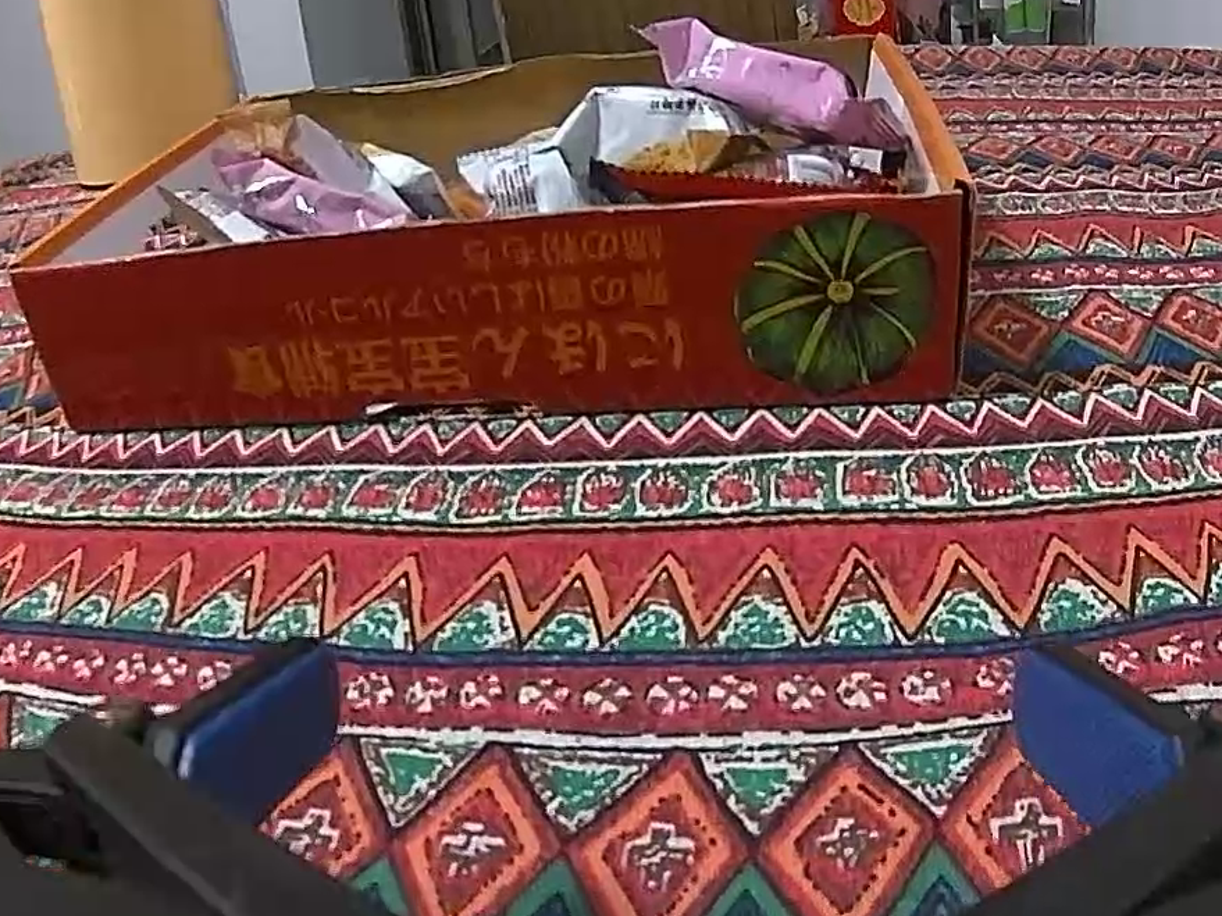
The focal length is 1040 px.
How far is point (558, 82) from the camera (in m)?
0.49
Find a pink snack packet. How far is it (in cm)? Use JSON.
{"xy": [797, 93], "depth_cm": 31.8}
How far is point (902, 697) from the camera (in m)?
0.21
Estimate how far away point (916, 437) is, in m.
0.30
